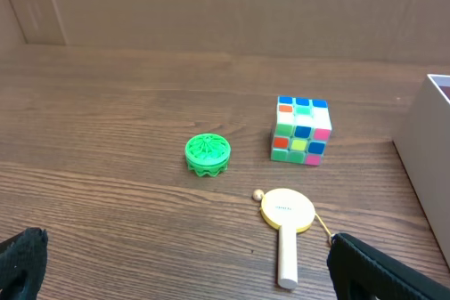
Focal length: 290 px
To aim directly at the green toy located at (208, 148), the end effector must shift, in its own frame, down.
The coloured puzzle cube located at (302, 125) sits 30 cm from the camera.
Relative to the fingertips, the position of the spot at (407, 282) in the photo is lower.
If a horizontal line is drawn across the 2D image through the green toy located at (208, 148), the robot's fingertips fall below it.
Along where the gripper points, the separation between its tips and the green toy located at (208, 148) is 22 cm.
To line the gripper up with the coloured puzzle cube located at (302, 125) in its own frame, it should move 12 cm to the right and 5 cm down.
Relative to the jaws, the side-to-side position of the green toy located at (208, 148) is 2 cm to the right.
